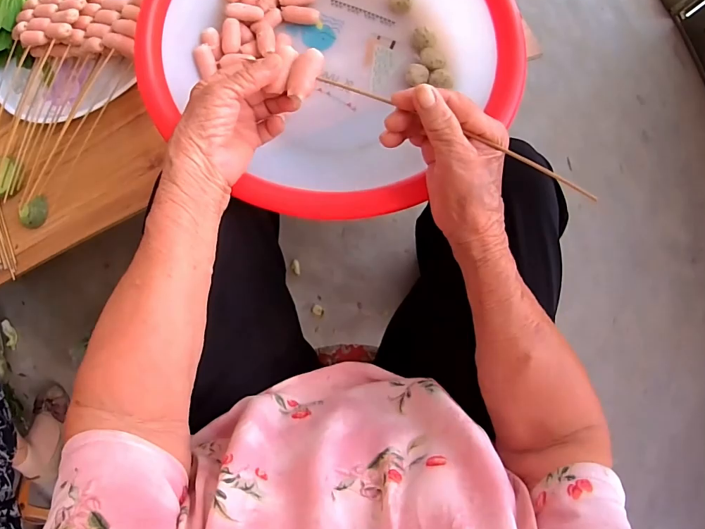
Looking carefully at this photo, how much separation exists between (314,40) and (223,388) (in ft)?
1.313

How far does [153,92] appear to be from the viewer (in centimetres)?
35.3

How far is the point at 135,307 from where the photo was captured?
0.264m

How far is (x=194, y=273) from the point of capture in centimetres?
29.5

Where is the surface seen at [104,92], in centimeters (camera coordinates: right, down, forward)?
(-29.7, -22.2, 44.6)

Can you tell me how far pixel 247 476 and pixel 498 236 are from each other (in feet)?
0.785

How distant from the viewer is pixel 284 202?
34.7 centimetres

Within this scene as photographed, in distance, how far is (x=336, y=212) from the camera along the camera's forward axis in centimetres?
35.6

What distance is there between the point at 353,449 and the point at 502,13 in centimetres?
40.5

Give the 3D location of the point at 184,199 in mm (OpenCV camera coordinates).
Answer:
(-119, -48, 292)

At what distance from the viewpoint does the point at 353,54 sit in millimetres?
465

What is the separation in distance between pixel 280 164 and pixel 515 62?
27.8 cm

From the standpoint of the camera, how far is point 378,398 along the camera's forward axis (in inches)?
14.38

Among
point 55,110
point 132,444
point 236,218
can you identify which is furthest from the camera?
point 55,110

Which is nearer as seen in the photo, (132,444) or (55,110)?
(132,444)

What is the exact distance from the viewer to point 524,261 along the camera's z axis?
346mm

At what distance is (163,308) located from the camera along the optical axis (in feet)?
0.894

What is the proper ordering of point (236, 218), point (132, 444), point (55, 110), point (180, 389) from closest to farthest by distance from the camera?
point (132, 444), point (180, 389), point (236, 218), point (55, 110)

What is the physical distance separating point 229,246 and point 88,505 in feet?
0.820

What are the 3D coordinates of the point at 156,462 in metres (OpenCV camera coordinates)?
(-0.115, 0.124, 0.227)

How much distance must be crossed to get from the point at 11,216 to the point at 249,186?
397 mm
